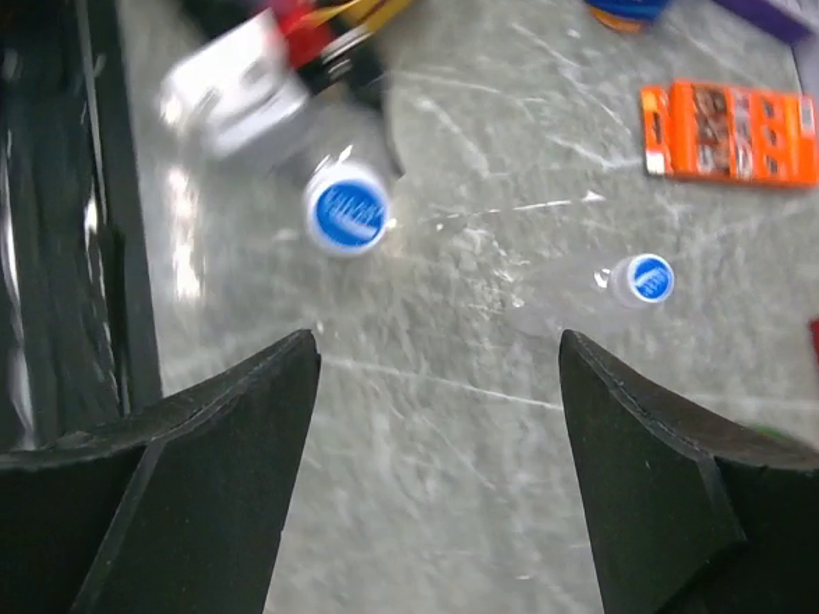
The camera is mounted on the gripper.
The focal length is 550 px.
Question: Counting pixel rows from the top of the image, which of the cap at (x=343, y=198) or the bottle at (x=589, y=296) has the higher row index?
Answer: the bottle

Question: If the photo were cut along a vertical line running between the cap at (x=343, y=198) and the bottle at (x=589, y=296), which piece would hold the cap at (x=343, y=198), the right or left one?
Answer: left

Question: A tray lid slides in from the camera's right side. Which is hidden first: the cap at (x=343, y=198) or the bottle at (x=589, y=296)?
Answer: the bottle

